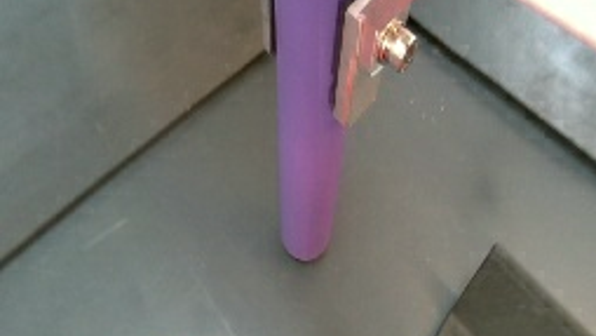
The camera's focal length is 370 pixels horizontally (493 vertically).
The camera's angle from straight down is 33°.
